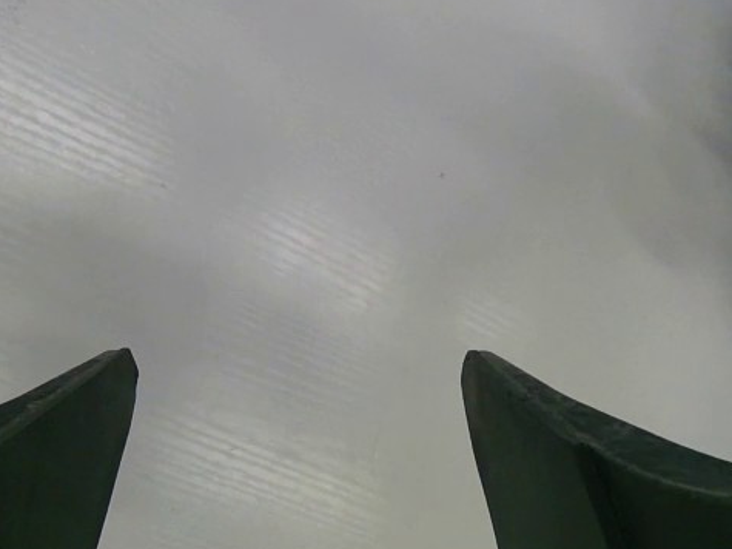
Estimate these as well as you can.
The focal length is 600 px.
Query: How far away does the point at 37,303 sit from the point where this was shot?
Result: 224mm
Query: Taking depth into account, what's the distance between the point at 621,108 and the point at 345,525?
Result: 259mm
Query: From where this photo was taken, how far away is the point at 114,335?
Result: 237mm
